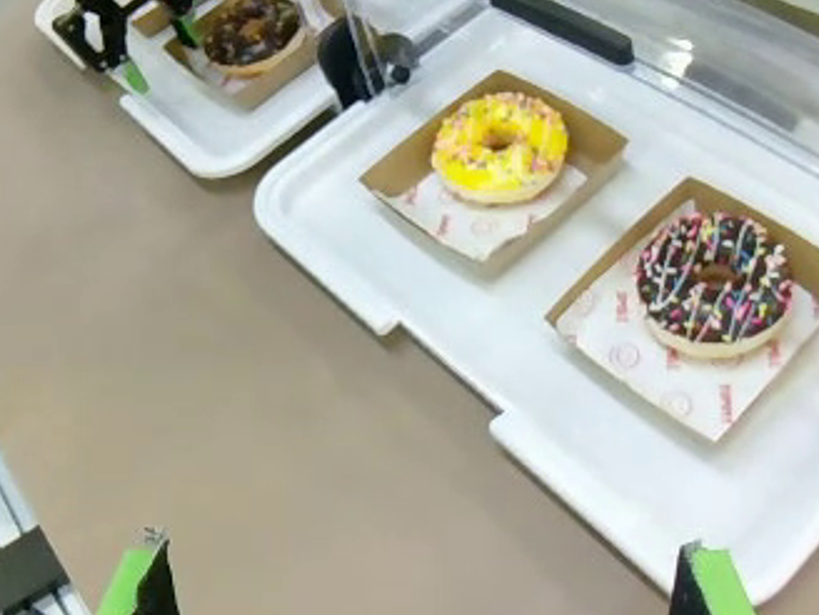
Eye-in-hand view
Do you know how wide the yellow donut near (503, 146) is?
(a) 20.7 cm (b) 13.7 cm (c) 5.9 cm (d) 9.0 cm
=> (d) 9.0 cm
